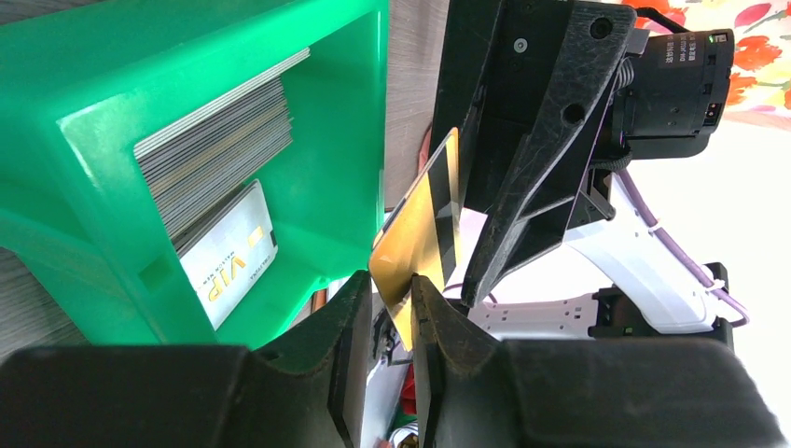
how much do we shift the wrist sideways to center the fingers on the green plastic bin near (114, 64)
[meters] 0.044 m to the left.
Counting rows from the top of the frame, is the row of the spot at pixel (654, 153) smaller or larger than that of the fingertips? Smaller.
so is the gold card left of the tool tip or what No.
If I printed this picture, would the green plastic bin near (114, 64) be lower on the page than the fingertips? No.
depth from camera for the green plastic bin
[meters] 0.065 m.
